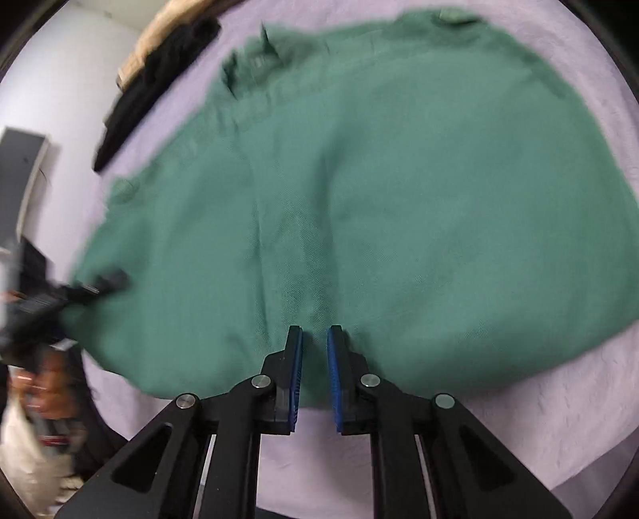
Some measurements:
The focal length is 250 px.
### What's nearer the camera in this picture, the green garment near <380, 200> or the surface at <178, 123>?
The green garment near <380, 200> sits closer.

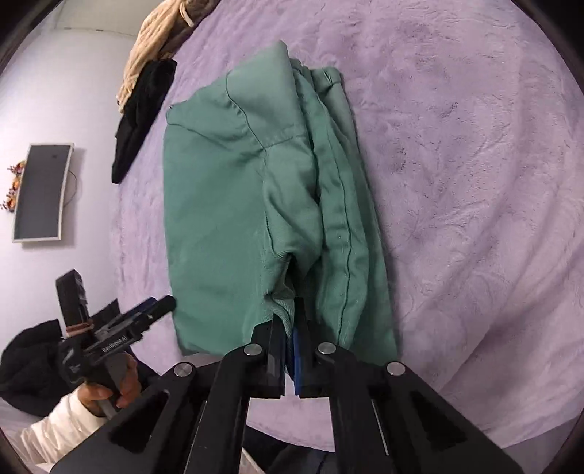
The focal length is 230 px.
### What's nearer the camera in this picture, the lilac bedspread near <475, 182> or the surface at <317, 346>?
The surface at <317, 346> sits closer.

